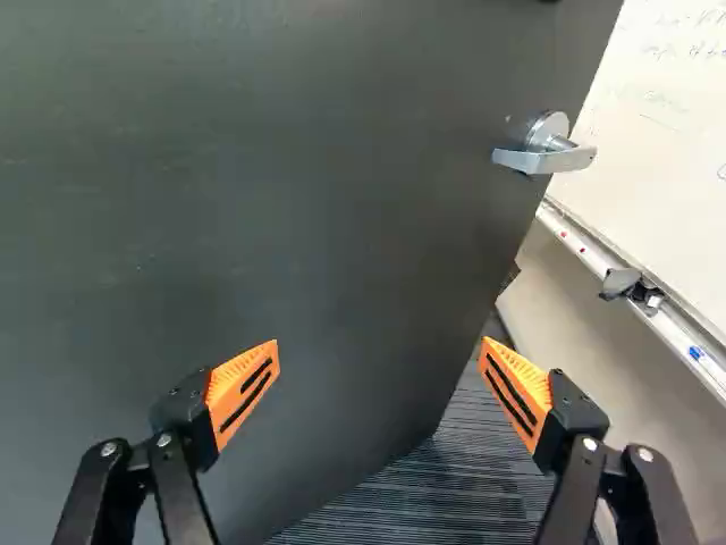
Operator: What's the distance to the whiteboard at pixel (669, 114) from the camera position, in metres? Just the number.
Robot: 0.657
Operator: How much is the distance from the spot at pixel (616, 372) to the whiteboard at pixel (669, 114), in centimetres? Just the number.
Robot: 75.6
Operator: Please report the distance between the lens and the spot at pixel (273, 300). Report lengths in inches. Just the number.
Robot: 12.8
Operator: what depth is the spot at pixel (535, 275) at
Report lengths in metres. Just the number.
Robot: 1.419
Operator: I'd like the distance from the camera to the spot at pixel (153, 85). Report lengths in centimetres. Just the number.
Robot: 17.9
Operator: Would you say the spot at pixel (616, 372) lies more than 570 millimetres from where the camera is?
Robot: yes
